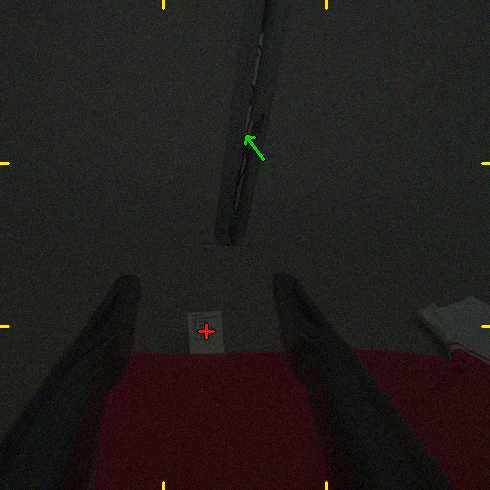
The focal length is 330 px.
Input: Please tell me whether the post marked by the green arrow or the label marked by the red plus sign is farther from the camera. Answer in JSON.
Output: {"result": "post"}
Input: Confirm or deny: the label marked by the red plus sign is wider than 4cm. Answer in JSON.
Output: {"result": false}
